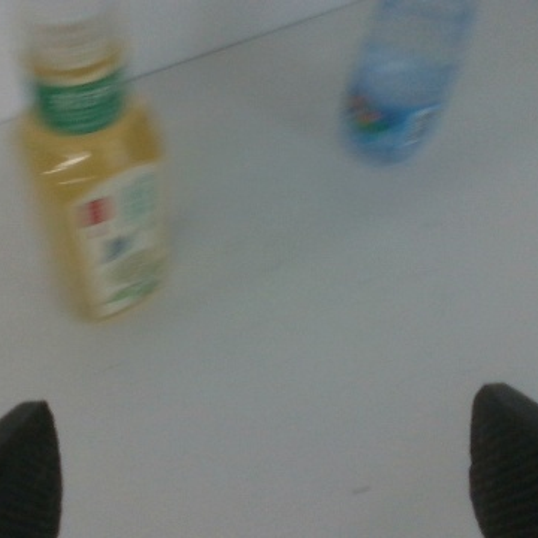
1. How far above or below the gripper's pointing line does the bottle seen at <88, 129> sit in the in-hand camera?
up: 2.3 cm
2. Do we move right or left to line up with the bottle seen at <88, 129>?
left
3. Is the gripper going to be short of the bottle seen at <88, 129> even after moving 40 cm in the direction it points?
no
